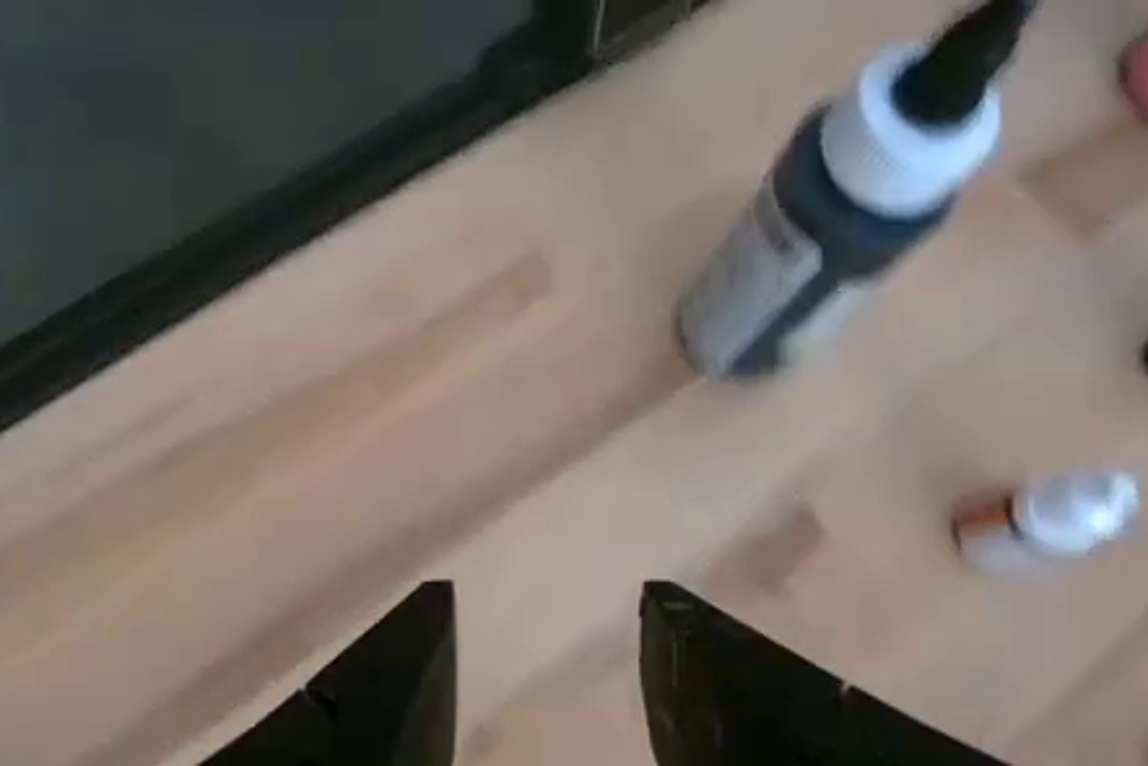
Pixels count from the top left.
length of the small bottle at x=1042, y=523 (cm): 4.4
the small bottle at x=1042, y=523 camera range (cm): 19.7
